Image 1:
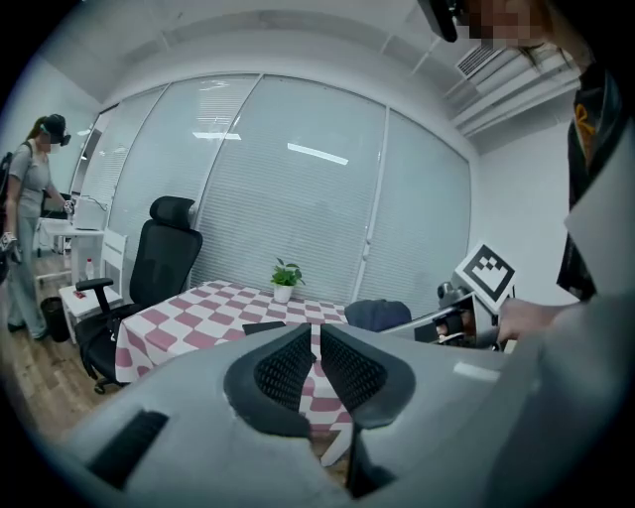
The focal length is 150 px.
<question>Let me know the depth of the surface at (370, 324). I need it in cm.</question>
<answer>17.9 centimeters</answer>
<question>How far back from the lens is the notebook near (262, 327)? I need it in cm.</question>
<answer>46.0 centimeters</answer>
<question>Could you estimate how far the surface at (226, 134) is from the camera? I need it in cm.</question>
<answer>78.6 centimeters</answer>
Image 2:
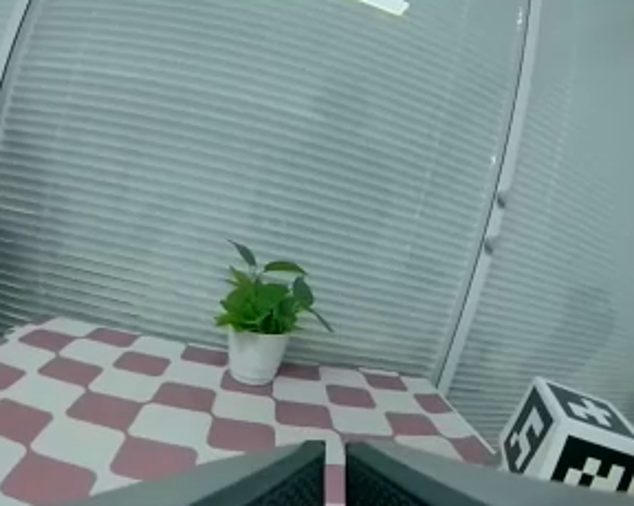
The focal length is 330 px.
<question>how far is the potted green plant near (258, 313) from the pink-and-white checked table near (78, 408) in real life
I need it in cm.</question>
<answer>28.6 centimeters</answer>
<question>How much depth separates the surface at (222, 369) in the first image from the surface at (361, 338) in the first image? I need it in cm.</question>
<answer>3.1 centimeters</answer>
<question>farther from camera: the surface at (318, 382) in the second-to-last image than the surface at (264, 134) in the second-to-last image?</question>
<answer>no</answer>
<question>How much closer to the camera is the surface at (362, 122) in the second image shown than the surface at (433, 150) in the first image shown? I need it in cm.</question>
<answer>38.1 centimeters</answer>
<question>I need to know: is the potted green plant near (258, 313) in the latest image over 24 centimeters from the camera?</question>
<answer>yes</answer>
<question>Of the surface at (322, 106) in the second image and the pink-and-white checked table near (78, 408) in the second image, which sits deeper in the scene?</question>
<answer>the surface at (322, 106) in the second image</answer>
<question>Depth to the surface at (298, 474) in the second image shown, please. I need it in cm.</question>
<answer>8.3 centimeters</answer>
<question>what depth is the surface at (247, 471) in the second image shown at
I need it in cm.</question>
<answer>7.9 centimeters</answer>
